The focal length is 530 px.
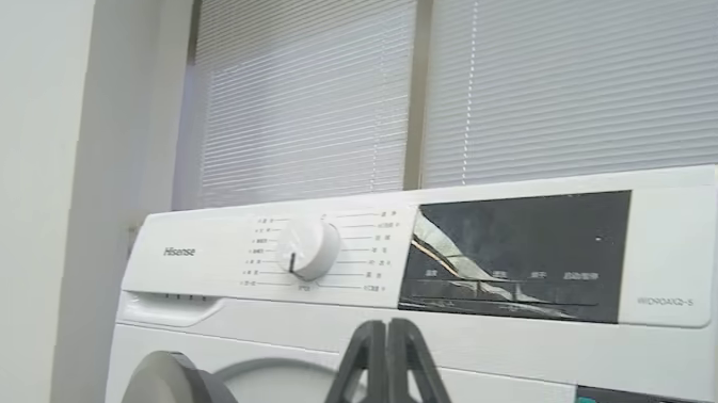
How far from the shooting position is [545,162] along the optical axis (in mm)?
1054

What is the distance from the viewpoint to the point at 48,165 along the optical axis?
4.672 feet

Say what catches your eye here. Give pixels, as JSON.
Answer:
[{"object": "control panel", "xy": [512, 253]}]

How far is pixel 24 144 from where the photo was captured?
1412mm

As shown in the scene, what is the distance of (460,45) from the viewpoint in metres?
1.238

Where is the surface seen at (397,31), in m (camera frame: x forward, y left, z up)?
(1.361, -0.096, 0.429)

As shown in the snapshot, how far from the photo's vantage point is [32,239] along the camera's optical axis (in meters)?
1.390

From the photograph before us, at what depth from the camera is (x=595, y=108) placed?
1.025 metres

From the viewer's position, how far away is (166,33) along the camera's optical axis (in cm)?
190.9

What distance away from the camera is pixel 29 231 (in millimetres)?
1389
